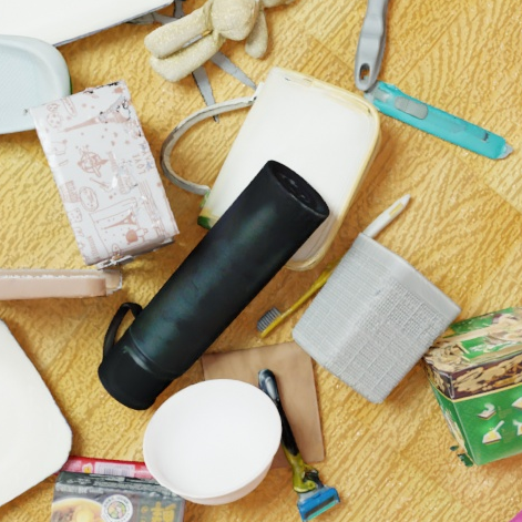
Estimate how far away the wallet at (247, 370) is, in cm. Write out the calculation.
Opposite edges: (202, 356), (324, 456)
Real span parallel to the image plane ≈ 14.4 cm
Span in pixels = √((324 − 202)² + (456 − 356)²) = 158 px
Focal length ≈ 1020 px
Depth = focal length × real span / span in pixels = 1020 × 14.4 / 158 = 93.0 cm
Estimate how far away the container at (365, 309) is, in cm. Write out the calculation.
Opposite edges: (413, 266), (334, 375)
Real span parallel to the image plane ≈ 11.8 cm
Span in pixels = √((413 − 334)² + (375 − 266)²) = 135 px
Depth = focal length × real span / span in pixels = 1020 × 11.8 / 135 = 89.2 cm
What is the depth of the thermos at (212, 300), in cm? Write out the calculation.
Opposite edges: (310, 184), (105, 390)
Real span parallel to the image plane ≈ 24.7 cm
Span in pixels = √((310 − 105)² + (390 − 184)²) = 291 px
Depth = focal length × real span / span in pixels = 1020 × 24.7 / 291 = 86.6 cm
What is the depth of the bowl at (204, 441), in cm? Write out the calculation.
Opposite edges: (142, 441), (281, 441)
Real span parallel to the image plane ≈ 11.9 cm
Span in pixels = 281 − 142 = 139 px
Depth = focal length × real span / span in pixels = 1020 × 11.9 / 139 = 87.3 cm
